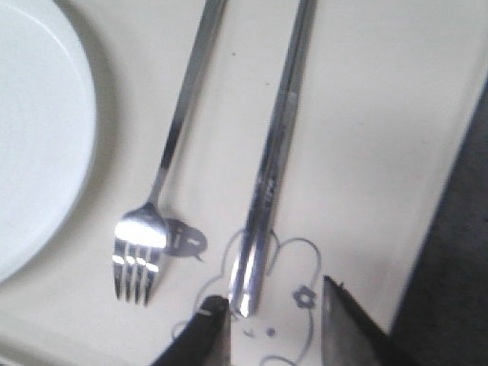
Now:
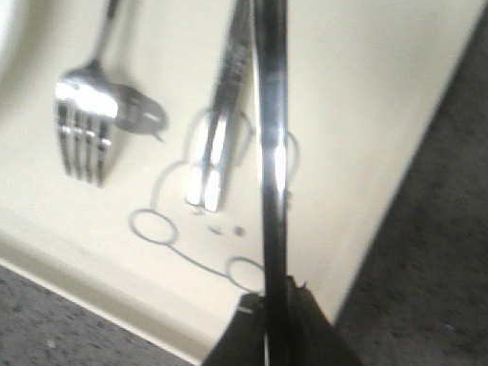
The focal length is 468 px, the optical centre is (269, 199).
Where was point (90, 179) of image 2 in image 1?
[138, 301]
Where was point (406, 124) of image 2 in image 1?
[410, 226]
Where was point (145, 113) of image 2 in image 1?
[187, 239]
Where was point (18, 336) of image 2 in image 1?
out of view
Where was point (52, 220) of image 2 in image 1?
[103, 344]
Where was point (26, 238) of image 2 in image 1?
[78, 365]
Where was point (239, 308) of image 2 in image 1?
on the gripper
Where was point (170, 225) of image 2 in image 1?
hidden
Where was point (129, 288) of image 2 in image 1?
out of view
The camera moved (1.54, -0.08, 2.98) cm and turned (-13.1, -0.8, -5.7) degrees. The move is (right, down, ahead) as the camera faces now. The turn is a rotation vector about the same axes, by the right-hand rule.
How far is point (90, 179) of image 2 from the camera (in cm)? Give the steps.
Same point in image 1: (138, 301)
Lens distortion: small
Without the rotation = (138, 301) rotated by (13.1, 0.8, 5.7) degrees = (144, 180)
Disparity in x = 144 - 90 = 54 px
Pixels from centre = 144 - 269 = -125 px
Depth = (focal length * move right - pixels from centre * move ahead) / disparity = (468 * 1.54 - (-125) * 2.98) / 54 = (720.72 - (-372.5)) / 54 = 1093.22 / 54 = 20.2 cm
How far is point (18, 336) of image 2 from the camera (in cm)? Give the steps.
Same point in image 1: out of view, so can't triangulate
Estimated depth: about 22.6 cm
